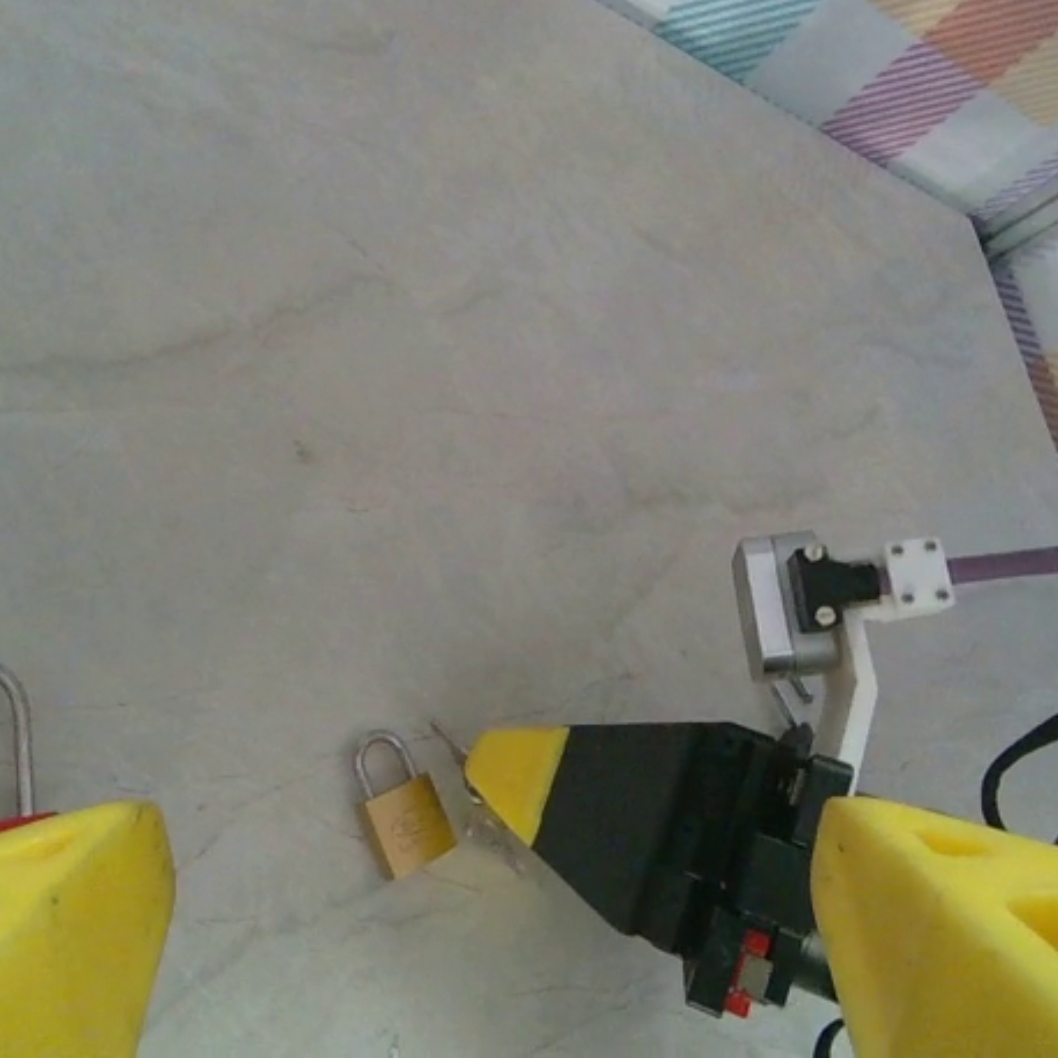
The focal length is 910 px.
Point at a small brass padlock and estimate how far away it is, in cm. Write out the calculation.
Location: (408, 827)
Opposite edges: (369, 735), (423, 866)
Size in the image = √((423 − 369)² + (866 − 735)²) = 142 px
True size ≈ 4.3 cm
Depth = focal length × true size / size in the image = 910 × 4.3 / 142 = 27.6 cm
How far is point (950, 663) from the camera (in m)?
0.493
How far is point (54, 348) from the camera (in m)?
0.279
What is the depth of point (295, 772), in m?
0.270
